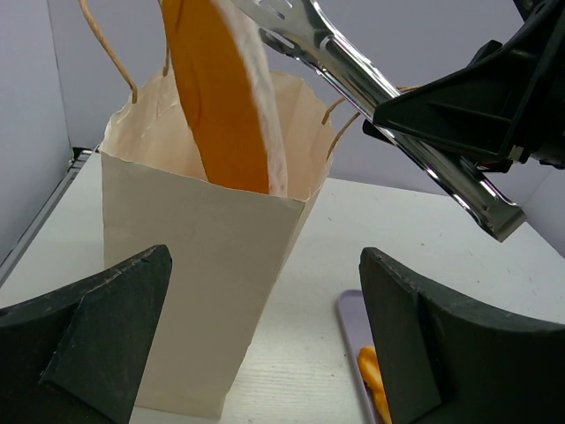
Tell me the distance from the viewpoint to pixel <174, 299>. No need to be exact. 25 centimeters
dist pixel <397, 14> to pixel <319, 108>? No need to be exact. 44 centimeters
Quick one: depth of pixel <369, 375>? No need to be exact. 44 centimeters
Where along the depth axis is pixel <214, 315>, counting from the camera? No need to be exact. 26 centimeters
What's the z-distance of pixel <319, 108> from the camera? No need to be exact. 36 centimeters
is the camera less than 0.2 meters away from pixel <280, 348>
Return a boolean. False
